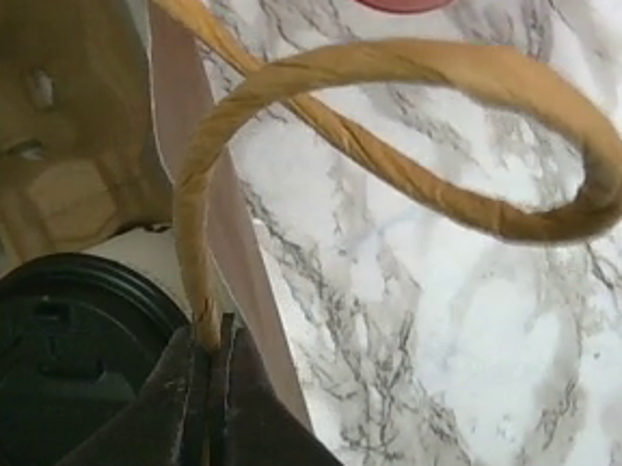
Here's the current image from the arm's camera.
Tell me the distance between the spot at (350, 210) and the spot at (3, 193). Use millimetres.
roughly 171 millimetres

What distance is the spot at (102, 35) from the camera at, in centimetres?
Roughly 37.6 centimetres.

